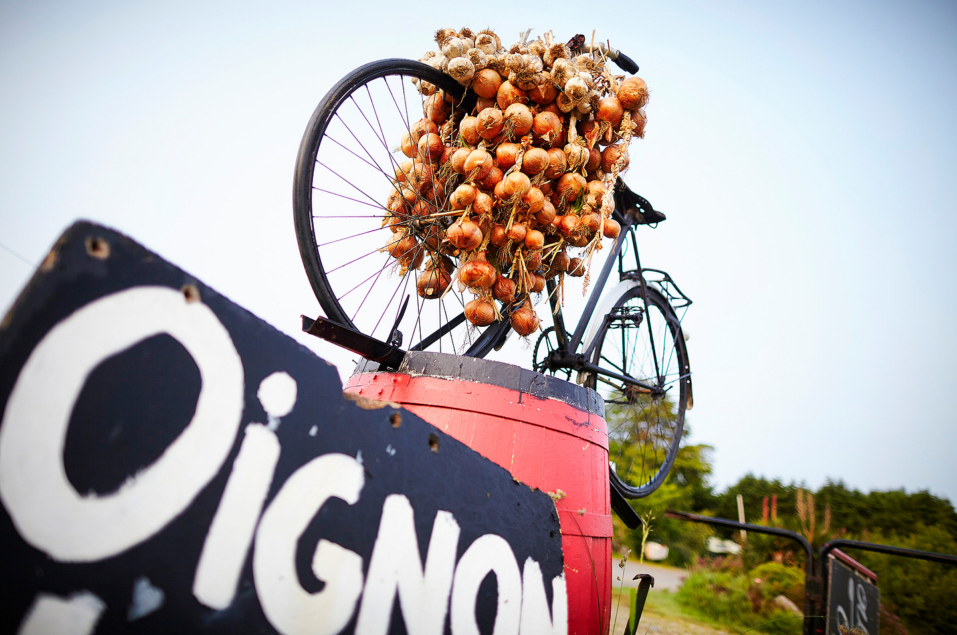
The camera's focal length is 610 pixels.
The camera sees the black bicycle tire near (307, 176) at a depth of one hundred twenty-two centimetres.
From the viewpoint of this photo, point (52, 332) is sixty-four centimetres away.
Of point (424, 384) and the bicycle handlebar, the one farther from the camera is the bicycle handlebar.
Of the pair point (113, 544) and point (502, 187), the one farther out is point (502, 187).
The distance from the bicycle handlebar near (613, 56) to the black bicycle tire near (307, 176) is one hundred centimetres.
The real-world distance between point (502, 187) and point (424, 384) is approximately fifty centimetres.
